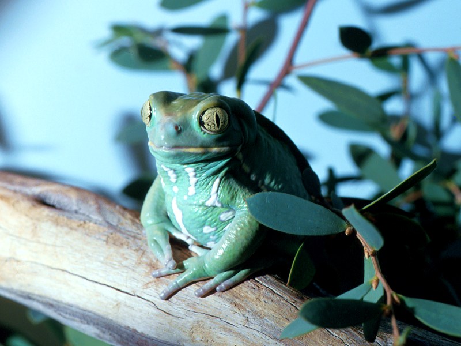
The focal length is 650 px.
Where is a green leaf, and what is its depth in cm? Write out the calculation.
Pixel: (294, 215)
Endpoints: (246, 202), (346, 228)
Size in the image = √((346 − 246)² + (228 − 202)²) = 103 px
Physical size ≈ 2.4 cm
Distance = focal length × physical size ÷ size in the image = 650 × 2.4 ÷ 103 = 15.1 cm
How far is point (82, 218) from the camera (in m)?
0.203
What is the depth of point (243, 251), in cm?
17.3
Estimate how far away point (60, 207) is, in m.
0.208
